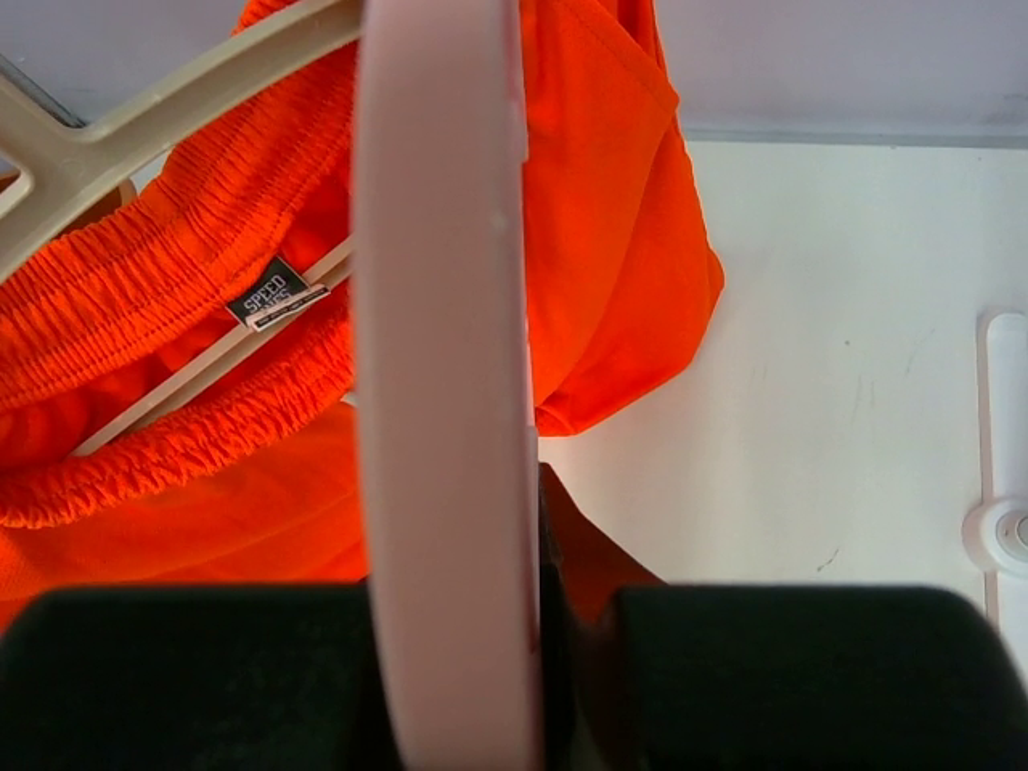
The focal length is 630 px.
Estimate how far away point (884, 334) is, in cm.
54.6
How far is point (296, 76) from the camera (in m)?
0.209
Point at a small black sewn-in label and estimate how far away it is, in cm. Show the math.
Location: (280, 281)
Edge pixels: (242, 322), (293, 271)
Apparent span = √((293 − 242)² + (322 − 271)²) = 72 px
Actual span ≈ 2.9 cm
Depth = focal length × actual span / apparent span = 630 × 2.9 / 72 = 25.4 cm
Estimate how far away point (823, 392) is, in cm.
53.9
